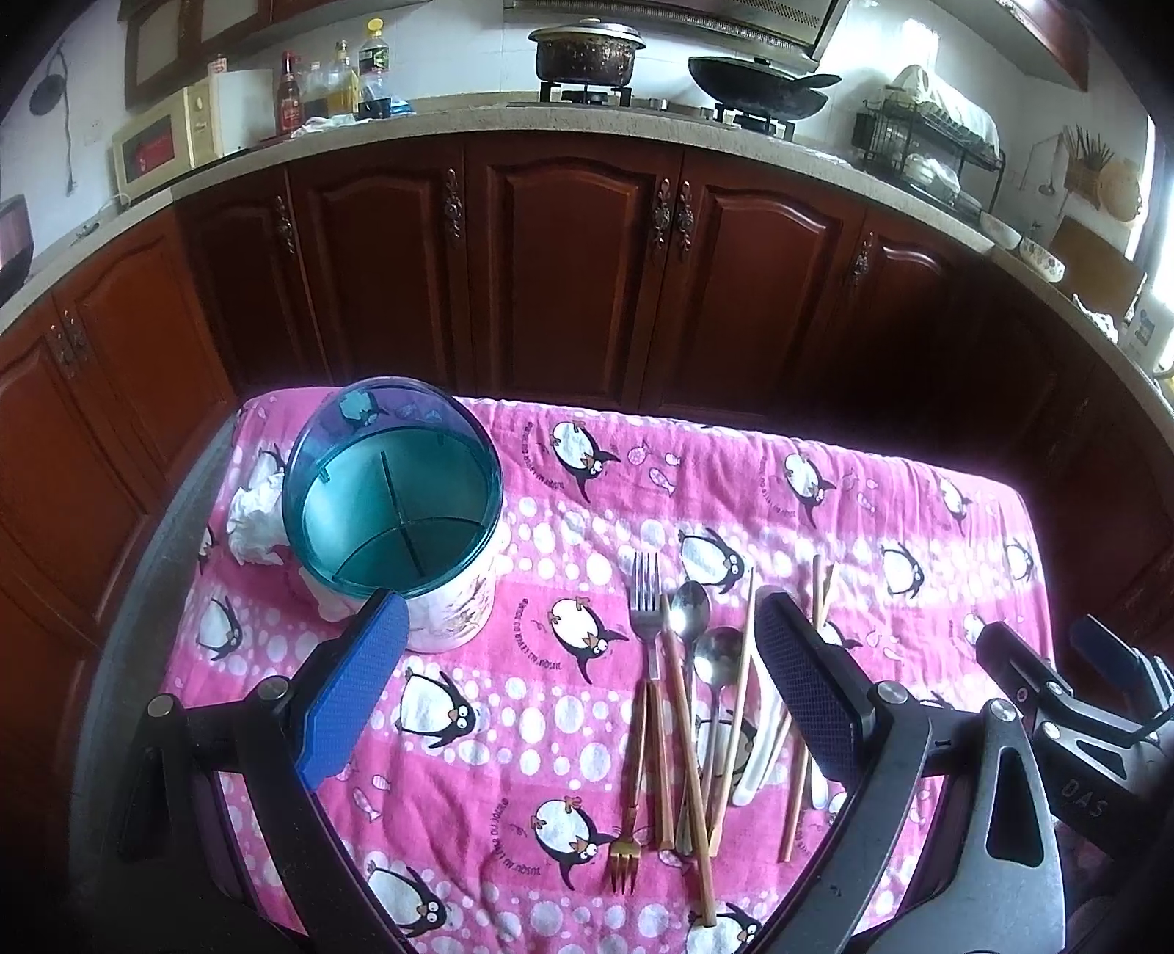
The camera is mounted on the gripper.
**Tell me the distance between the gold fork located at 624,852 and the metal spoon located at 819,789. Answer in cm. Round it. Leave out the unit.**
14

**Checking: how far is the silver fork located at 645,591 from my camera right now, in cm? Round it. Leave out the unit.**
32

